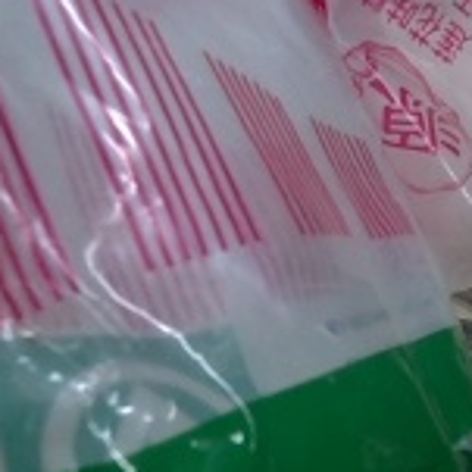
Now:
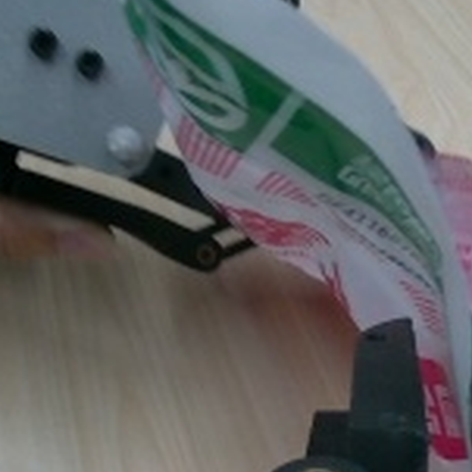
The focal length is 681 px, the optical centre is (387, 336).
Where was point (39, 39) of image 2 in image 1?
out of view
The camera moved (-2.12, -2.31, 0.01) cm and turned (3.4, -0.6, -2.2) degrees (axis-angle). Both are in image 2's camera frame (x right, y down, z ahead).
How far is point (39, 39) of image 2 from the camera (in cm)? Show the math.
In image 1: out of view, so can't triangulate
Depth ≈ 10.0 cm
